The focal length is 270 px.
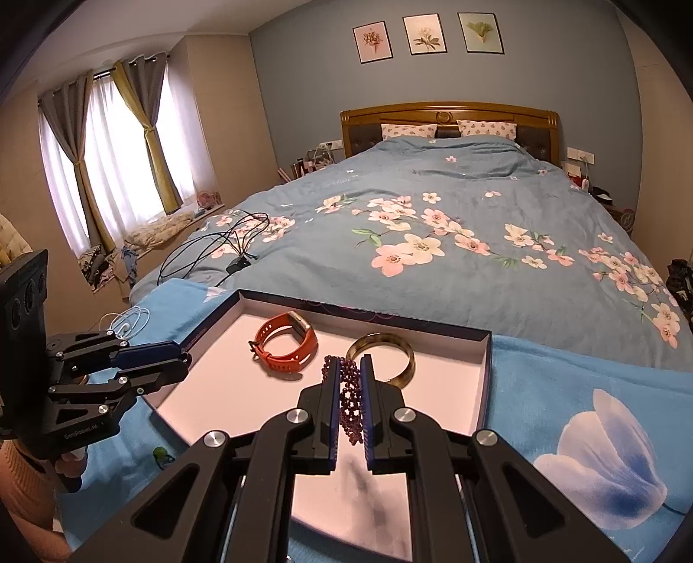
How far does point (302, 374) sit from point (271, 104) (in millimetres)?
2978

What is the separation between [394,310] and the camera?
413 millimetres

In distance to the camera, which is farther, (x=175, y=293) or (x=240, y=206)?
(x=240, y=206)

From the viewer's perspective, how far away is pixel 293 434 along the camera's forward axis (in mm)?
71

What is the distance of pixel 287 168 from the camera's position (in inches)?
103.30

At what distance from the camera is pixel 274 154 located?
256.6cm

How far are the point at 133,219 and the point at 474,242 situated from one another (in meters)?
2.584

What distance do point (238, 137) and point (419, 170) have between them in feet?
6.639

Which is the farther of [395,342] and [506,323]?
[506,323]

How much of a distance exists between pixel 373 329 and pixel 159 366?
0.190m

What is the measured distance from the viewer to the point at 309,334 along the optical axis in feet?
0.825

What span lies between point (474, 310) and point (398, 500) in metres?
0.302

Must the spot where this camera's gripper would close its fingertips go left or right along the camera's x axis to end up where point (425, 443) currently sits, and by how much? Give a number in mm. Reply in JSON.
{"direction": "right", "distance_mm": 21}

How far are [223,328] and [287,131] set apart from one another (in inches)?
107.66

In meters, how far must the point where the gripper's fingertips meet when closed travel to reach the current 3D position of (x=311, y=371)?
0.120

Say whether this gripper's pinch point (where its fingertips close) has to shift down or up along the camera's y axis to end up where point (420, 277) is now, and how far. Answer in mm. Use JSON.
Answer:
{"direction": "up", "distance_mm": 74}

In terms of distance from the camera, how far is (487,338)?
0.670 ft

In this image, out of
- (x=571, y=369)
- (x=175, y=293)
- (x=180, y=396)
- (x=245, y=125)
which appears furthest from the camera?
(x=245, y=125)

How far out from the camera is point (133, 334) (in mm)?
336

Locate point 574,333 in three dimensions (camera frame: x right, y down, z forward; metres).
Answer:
(0.342, 0.050, 0.292)

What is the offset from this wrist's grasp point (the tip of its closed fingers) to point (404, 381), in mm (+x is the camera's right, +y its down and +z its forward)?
(46, 31, 82)

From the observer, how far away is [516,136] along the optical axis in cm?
130.7

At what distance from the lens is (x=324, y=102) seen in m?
1.960

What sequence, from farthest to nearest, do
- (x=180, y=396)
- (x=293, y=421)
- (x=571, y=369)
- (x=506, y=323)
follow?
(x=506, y=323) → (x=180, y=396) → (x=571, y=369) → (x=293, y=421)

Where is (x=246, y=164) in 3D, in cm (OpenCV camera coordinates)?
(-102.8, -137.2, 230.1)

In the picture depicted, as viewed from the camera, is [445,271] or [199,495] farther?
[445,271]

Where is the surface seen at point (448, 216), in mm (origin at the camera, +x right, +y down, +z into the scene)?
(275, -229, 671)
